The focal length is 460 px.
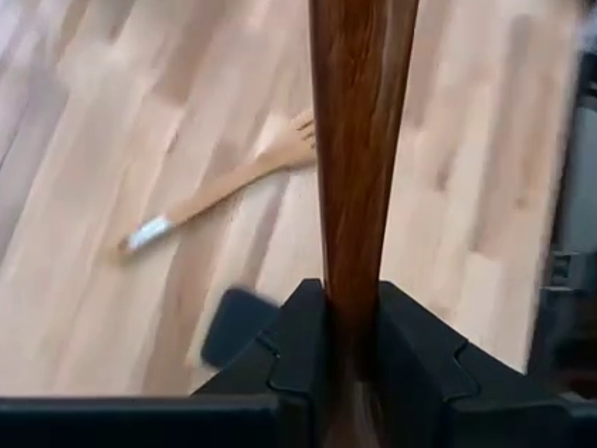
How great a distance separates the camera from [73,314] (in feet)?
1.436

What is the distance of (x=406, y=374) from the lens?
0.073 metres

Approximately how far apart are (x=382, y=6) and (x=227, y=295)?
1.223 ft

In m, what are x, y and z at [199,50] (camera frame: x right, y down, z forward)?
(-0.110, -0.193, 0.514)

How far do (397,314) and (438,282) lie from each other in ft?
1.488

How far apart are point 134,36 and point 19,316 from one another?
0.312 meters

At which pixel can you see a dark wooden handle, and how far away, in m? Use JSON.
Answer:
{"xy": [360, 129], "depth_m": 0.078}

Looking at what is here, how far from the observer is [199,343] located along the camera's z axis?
0.454 metres

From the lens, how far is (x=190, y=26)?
1.699 feet

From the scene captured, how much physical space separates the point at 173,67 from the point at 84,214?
185 millimetres

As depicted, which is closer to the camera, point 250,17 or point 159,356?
point 159,356

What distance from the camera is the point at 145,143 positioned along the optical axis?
48.2 cm

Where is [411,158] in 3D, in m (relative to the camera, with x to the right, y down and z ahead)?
(0.133, -0.077, 0.539)

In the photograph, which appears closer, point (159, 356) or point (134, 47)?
point (159, 356)

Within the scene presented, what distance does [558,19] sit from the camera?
0.624 meters

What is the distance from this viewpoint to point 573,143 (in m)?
0.589

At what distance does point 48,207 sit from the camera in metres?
0.452

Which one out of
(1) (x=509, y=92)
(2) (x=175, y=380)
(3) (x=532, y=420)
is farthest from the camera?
(1) (x=509, y=92)
